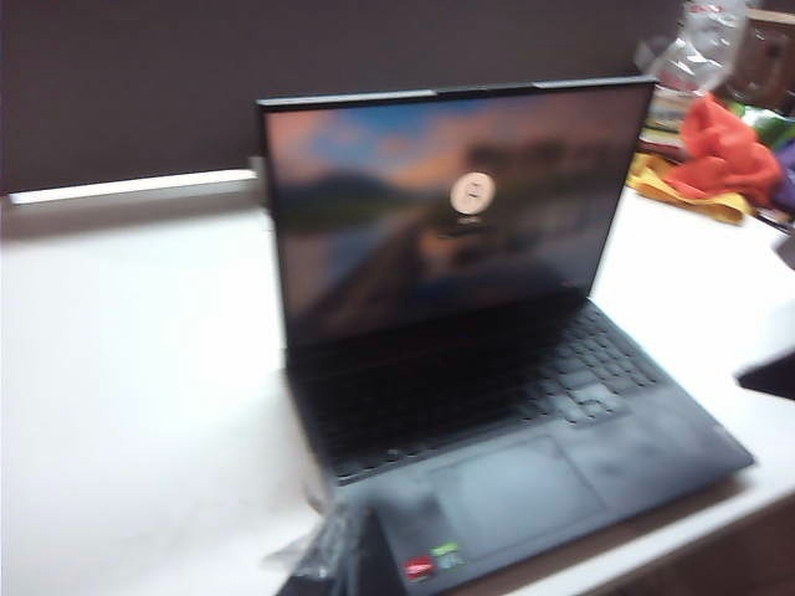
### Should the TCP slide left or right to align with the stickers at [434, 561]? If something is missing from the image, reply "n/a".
Confirmed: right.

